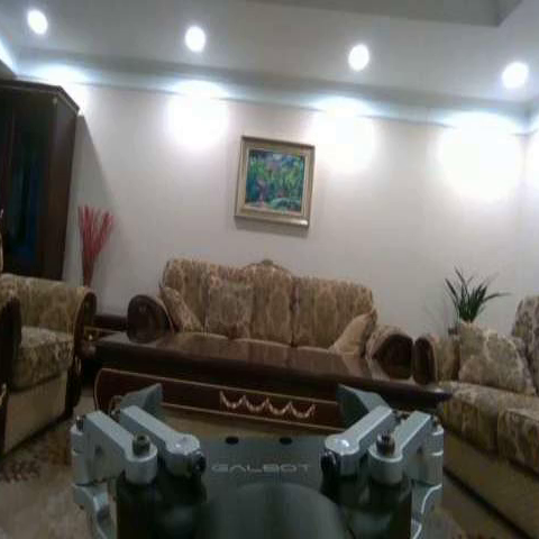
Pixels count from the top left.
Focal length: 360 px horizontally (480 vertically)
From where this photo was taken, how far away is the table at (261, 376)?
1.7m
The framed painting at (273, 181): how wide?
0.8m
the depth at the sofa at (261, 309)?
3.4m
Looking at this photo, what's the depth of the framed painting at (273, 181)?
3.8m
